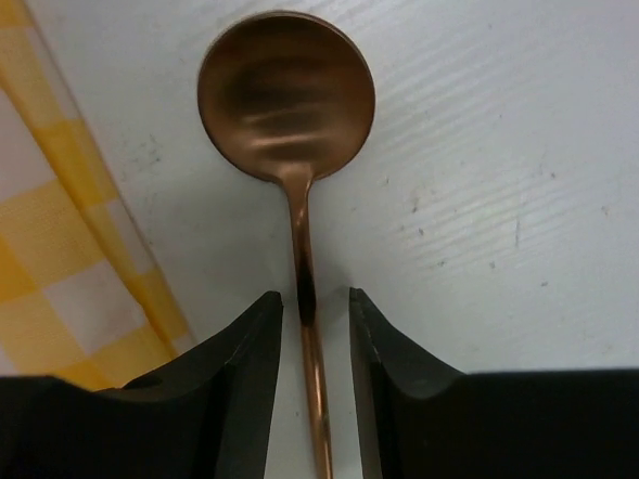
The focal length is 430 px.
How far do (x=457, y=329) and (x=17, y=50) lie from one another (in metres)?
0.166

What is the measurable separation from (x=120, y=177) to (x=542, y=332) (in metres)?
0.163

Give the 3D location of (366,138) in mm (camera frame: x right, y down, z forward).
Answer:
(14, -31, 132)

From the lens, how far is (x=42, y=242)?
12.3cm

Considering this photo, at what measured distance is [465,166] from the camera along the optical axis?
0.143 m

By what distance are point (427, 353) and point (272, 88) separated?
0.085 meters

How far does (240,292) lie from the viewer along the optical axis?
0.152 m

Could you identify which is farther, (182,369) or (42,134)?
(42,134)

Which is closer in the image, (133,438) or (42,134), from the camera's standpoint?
(133,438)

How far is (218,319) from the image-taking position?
0.155 m

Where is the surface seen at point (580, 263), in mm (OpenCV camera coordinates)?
(97, 9, 155)

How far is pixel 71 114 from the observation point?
0.416ft

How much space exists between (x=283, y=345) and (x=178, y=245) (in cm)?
5.2

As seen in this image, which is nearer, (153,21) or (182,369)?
(182,369)

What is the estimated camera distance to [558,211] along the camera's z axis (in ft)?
0.487

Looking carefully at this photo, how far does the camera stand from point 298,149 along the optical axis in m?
0.131

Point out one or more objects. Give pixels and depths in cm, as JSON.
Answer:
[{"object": "copper spoon", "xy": [286, 94], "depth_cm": 12.6}]

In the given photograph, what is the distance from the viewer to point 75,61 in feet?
0.412
